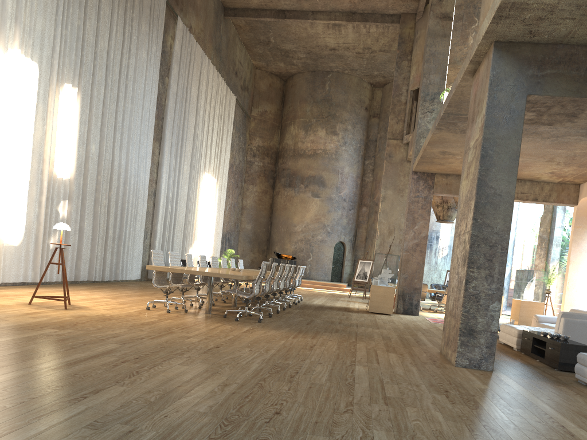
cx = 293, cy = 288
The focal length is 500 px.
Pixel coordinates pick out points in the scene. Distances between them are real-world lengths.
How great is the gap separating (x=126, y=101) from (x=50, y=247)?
4.96 m

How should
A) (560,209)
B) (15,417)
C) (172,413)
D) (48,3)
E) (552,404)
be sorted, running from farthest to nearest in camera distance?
1. (560,209)
2. (48,3)
3. (552,404)
4. (172,413)
5. (15,417)

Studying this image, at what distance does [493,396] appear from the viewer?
4611 mm

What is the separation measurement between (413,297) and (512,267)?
20371 mm

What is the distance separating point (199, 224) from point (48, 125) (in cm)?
1027

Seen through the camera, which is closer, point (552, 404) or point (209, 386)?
point (209, 386)

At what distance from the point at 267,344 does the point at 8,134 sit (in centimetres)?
686

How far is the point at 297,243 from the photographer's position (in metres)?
27.5

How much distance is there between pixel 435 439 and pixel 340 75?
26889 mm

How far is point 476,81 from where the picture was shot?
6670 mm

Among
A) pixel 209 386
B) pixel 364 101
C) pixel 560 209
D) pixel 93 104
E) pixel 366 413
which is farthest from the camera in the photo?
pixel 364 101

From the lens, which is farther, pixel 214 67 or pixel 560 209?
pixel 560 209

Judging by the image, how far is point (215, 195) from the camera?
73.8ft

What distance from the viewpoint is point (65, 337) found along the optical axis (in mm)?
5317

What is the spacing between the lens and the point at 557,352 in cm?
660

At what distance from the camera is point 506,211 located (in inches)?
233

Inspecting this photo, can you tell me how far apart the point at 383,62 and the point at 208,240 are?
1269cm

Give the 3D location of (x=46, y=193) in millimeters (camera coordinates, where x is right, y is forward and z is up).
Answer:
(-5189, 10568, 1976)

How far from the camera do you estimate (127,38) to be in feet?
43.6

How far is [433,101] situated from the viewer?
1340 cm

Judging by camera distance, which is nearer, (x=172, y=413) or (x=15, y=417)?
(x=15, y=417)

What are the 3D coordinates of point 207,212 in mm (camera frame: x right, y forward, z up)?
(-3700, 21605, 3229)

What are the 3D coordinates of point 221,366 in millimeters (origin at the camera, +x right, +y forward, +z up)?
(-669, 4686, -729)
